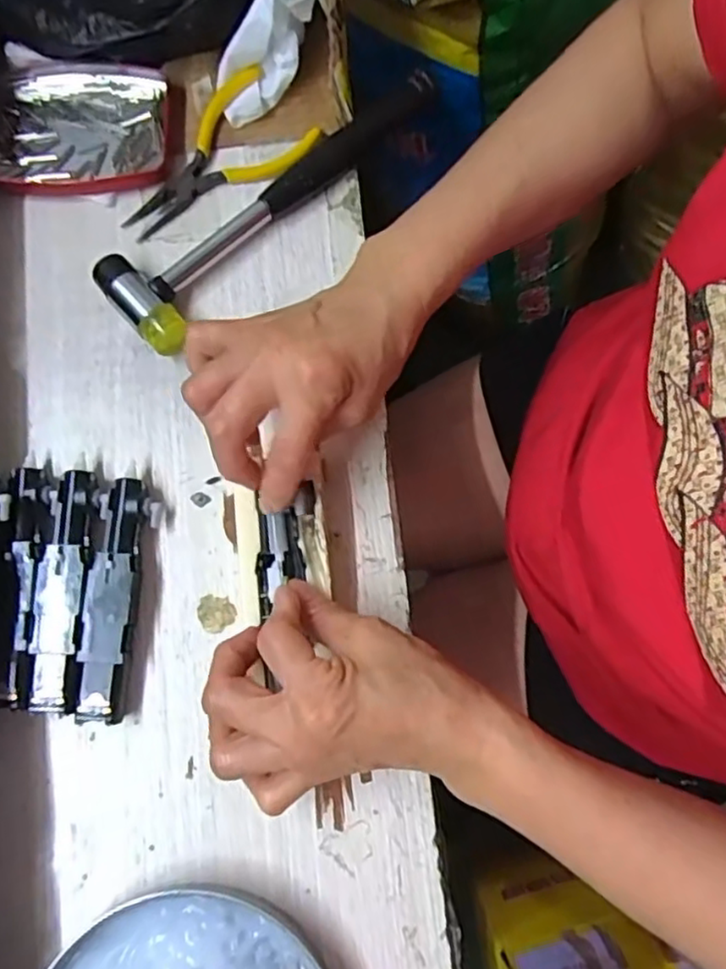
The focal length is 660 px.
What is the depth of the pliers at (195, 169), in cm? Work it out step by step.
Opposite edges: (123, 226), (321, 130)
True size parallel to the image plane ≈ 13.2 cm
Size in the image = √((321 − 123)² + (226 − 130)²) = 220 px
Distance = focal length × true size ÷ size in the image = 660 × 13.2 ÷ 220 = 39.6 cm
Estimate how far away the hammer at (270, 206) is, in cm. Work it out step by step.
Opposite edges: (144, 342), (416, 72)
True size parallel to the image plane ≈ 22.2 cm
Size in the image = √((416 − 144)² + (342 − 72)²) = 383 px
Distance = focal length × true size ÷ size in the image = 660 × 22.2 ÷ 383 = 38.3 cm
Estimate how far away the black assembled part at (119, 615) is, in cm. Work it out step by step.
Opposite edges: (134, 478), (94, 721)
True size parallel to the image plane ≈ 12.6 cm
Size in the image = √((134 − 94)² + (721 − 478)²) = 246 px
Distance = focal length × true size ÷ size in the image = 660 × 12.6 ÷ 246 = 33.8 cm
